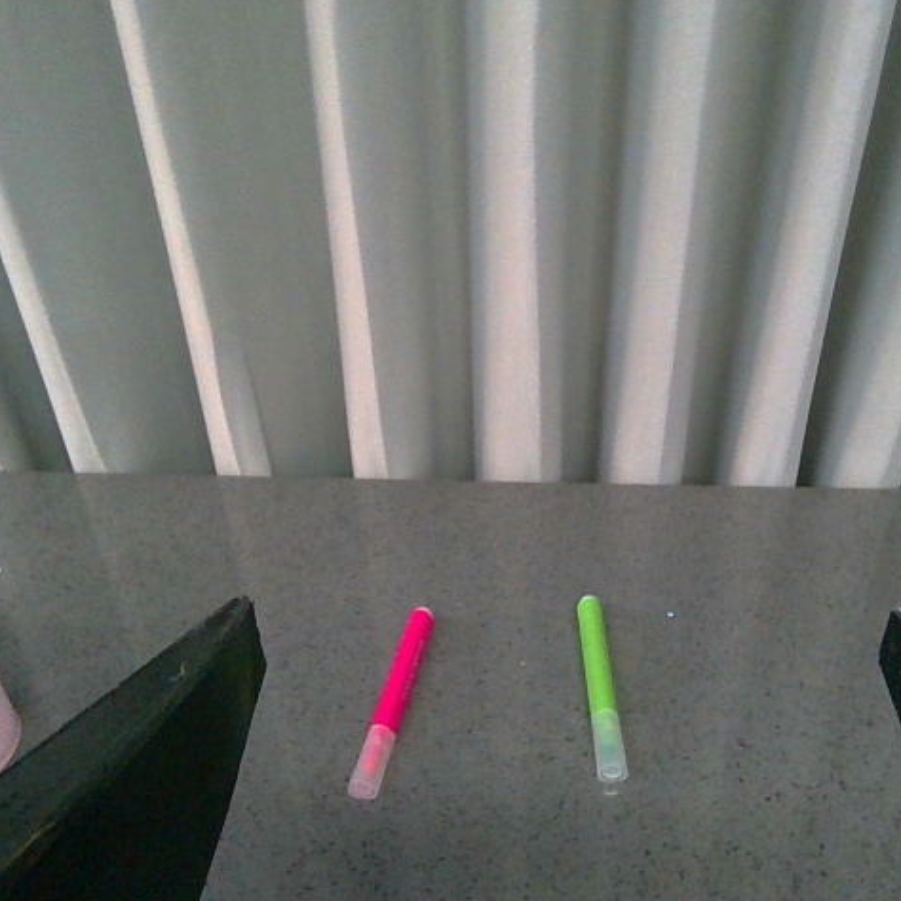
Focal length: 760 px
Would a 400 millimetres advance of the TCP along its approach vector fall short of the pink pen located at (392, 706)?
nope
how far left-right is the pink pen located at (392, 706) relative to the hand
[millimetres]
67 millimetres to the left
